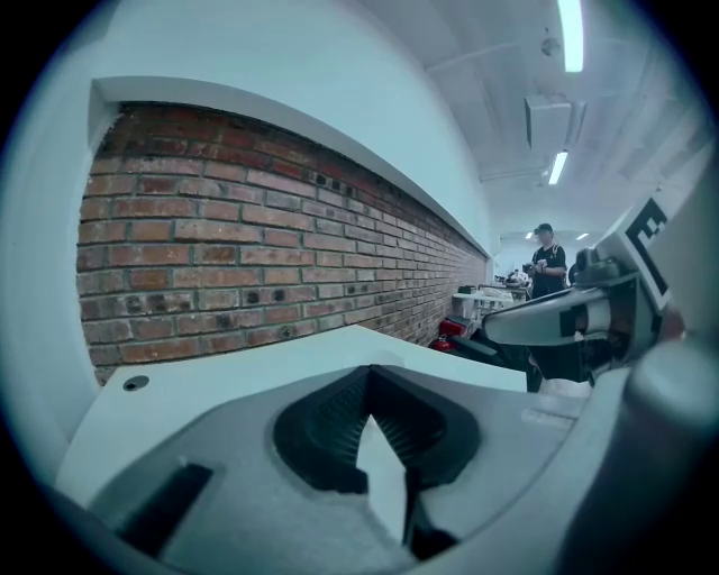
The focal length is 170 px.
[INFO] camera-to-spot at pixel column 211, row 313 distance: 35.2 centimetres
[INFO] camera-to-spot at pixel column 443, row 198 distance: 102.2 centimetres
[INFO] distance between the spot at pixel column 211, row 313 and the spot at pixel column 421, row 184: 102.9 centimetres
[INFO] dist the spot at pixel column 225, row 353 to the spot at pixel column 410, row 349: 53.0 centimetres
